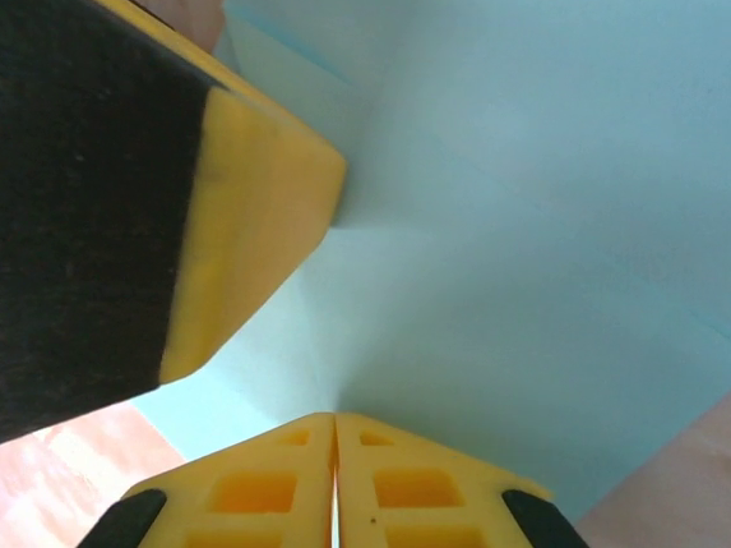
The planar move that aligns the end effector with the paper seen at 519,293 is 1.1 inches right and 1.3 inches up.
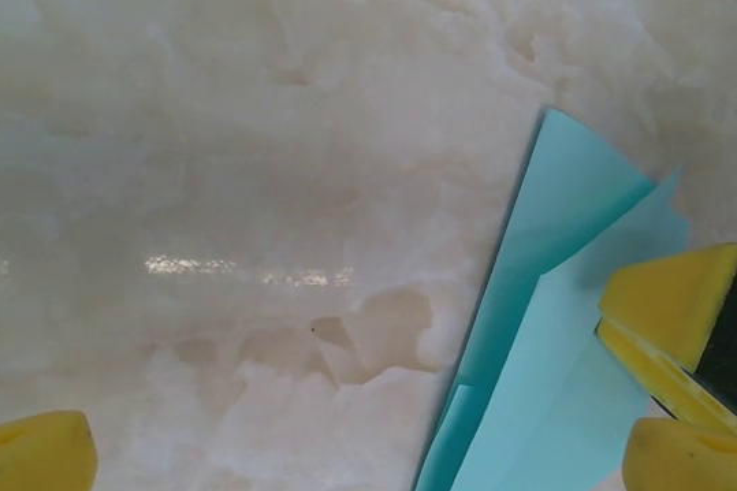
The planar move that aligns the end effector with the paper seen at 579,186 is 3.1 inches right and 0.2 inches up.
